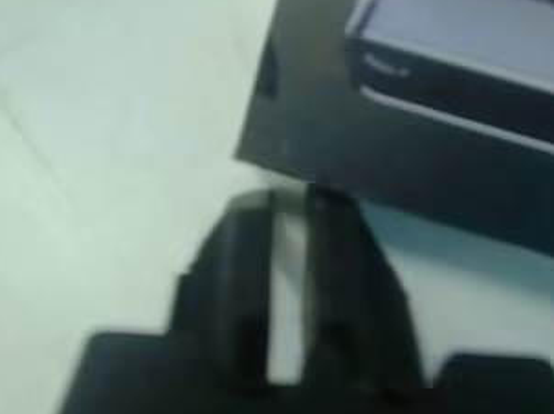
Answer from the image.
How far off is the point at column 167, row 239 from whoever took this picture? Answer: The camera sees the point at column 167, row 239 at a depth of 13.2 cm.
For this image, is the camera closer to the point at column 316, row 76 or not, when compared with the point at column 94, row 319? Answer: Yes
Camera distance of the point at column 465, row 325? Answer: The picture puts the point at column 465, row 325 at a depth of 11.9 cm.
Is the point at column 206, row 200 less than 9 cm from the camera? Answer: No
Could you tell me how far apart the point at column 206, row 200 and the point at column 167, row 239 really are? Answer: The point at column 167, row 239 lies at a distance from the point at column 206, row 200 of about 1.4 cm.
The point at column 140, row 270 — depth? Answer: The camera sees the point at column 140, row 270 at a depth of 13.3 cm.
